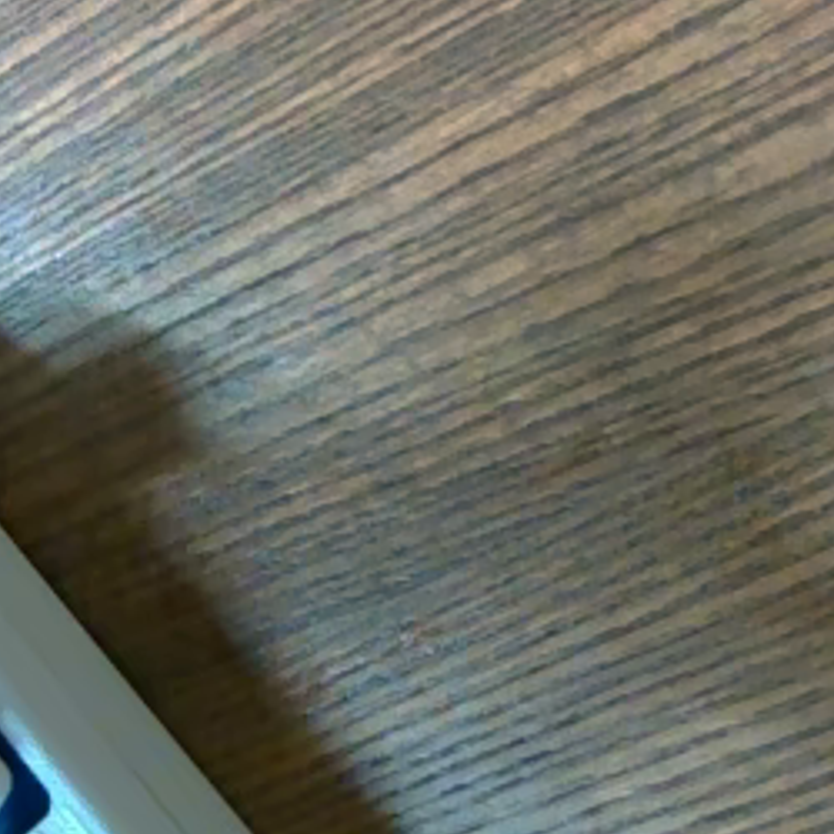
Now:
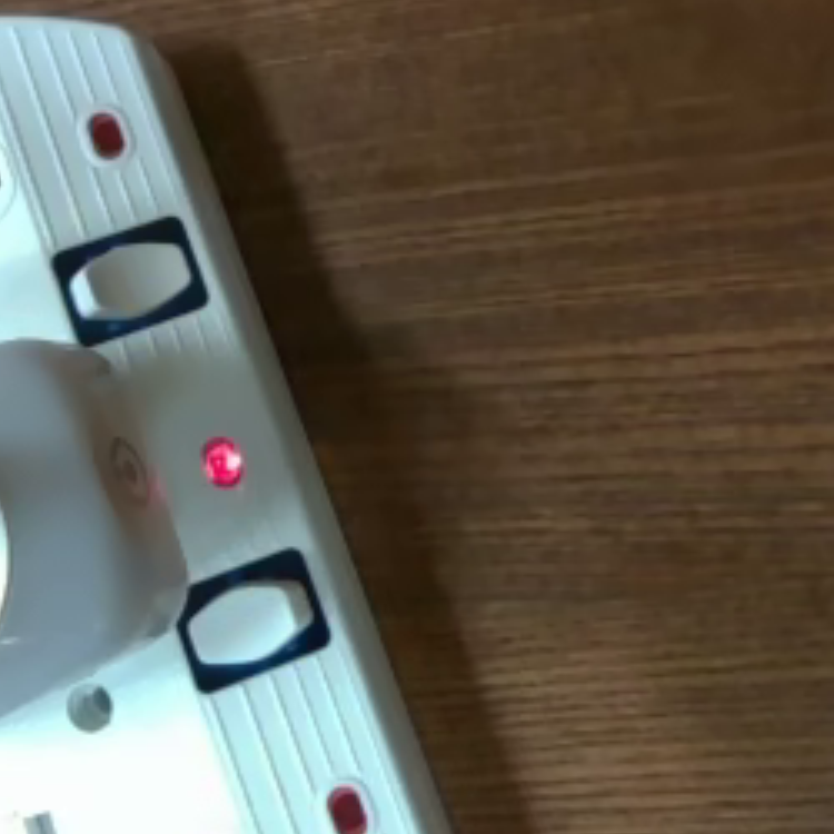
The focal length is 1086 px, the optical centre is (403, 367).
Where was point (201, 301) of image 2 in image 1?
out of view
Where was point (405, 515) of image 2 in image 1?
[123, 556]
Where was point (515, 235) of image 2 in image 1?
[107, 96]
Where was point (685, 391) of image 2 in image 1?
[427, 229]
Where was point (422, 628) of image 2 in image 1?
[207, 704]
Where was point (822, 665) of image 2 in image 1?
[781, 567]
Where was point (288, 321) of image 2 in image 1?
out of view
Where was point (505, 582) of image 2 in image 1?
[288, 602]
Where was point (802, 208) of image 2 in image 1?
out of view
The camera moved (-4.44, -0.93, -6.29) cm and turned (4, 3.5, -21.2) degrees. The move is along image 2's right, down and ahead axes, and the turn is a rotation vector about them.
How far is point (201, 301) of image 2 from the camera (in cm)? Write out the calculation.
Match in image 1: out of view, so can't triangulate
Depth by eye: about 16.8 cm
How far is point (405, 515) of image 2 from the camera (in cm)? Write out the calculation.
Match in image 1: (123, 556)
Lens distortion: small
Without the rotation = (123, 556) rotated by (-4, -3.5, 21.2) degrees = (-17, 507)
Parallax in x = -17 - 405 = -422 px
Pixels from centre = -17 - 403 = -420 px
Depth = (focal length * move right - pixels from centre * move ahead) / parallax = (1086 * (-4.44) - (-420) * (-6.29)) / (-422) = (-4821.84 - 2641.8) / (-422) = -7463.64 / (-422) = 17.7 cm
